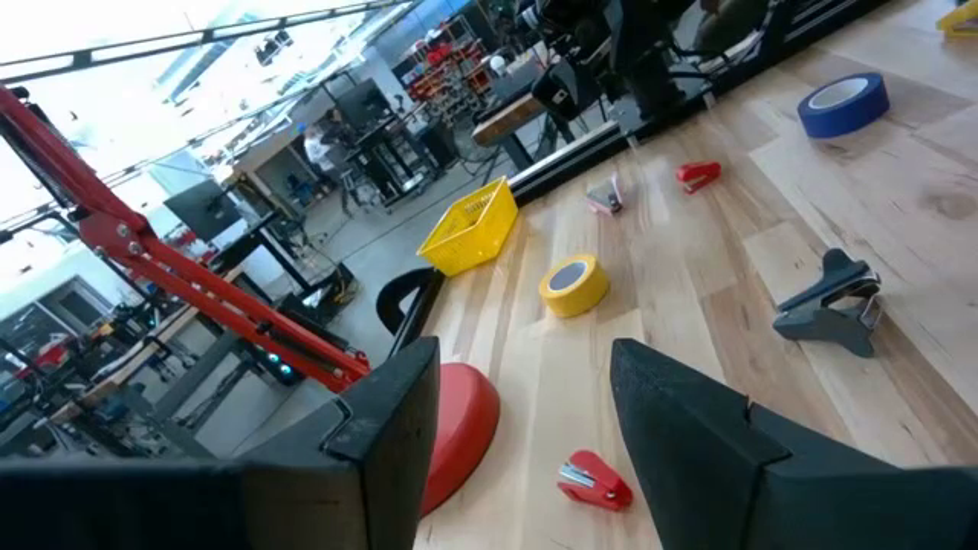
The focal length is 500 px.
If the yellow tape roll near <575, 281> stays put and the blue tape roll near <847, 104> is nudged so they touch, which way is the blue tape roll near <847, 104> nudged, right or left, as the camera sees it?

left

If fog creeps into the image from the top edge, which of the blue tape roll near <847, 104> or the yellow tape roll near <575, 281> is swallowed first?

the blue tape roll

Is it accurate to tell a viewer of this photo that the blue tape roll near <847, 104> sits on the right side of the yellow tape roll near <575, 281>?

yes

